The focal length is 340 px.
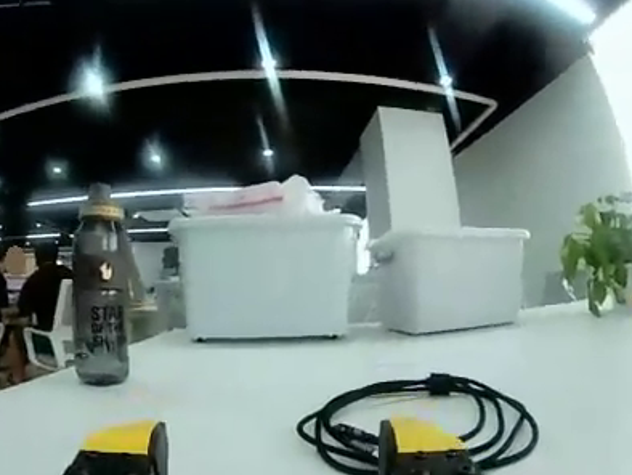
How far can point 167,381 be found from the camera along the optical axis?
1.202 feet

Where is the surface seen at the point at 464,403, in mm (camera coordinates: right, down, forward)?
(144, 151, 269)

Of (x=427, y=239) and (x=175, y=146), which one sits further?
(x=175, y=146)

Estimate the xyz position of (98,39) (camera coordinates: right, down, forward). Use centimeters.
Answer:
(-182.1, -180.2, 213.6)

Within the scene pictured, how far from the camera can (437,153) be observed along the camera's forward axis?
10.389ft

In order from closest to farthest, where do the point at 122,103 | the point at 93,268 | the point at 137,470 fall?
1. the point at 137,470
2. the point at 93,268
3. the point at 122,103

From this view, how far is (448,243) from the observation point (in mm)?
735

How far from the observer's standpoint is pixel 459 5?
205.5 cm

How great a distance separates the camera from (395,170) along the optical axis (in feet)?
10.010

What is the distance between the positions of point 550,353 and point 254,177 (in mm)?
5083

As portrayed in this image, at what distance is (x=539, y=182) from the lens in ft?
9.149

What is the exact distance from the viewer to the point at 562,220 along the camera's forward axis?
2.482 metres

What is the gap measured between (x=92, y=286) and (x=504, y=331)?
0.779 metres

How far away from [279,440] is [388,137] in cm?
319.2

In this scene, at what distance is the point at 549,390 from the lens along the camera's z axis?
25.2cm

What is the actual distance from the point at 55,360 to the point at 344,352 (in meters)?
1.905

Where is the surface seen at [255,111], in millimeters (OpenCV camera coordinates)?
(-662, -1462, 3678)

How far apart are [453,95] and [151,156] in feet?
12.441

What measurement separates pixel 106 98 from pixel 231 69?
150.8cm

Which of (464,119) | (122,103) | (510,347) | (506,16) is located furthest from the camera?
(464,119)

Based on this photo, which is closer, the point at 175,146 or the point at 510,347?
the point at 510,347

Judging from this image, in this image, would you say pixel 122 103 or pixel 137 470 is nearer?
pixel 137 470

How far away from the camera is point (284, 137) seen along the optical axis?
4.277 m
